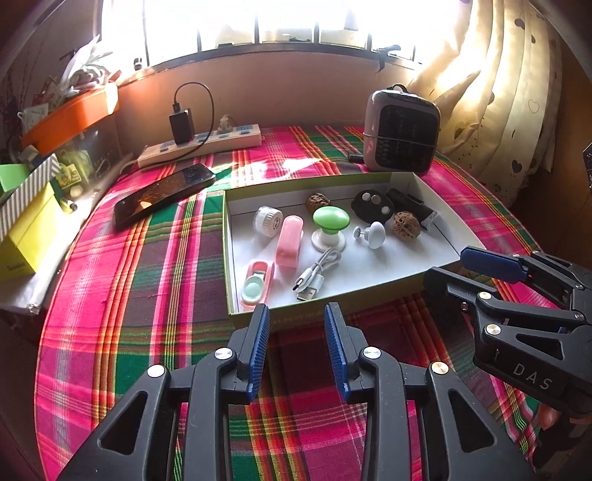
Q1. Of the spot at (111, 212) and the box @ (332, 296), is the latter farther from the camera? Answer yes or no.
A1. no

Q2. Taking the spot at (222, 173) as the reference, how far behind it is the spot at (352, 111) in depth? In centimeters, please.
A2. 18.3

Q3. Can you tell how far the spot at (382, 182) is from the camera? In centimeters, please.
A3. 26.2

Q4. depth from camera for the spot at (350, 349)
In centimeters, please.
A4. 8.1

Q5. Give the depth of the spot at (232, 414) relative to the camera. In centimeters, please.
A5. 11.8

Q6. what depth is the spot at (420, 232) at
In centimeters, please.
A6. 23.3

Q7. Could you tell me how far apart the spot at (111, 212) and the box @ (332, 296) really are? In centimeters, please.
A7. 34.5

